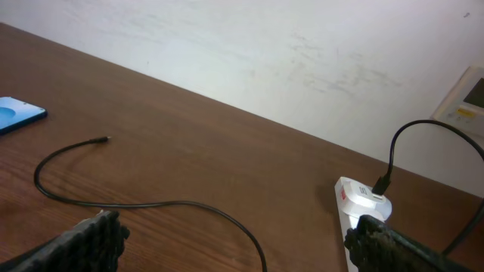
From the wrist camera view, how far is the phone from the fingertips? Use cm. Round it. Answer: 43
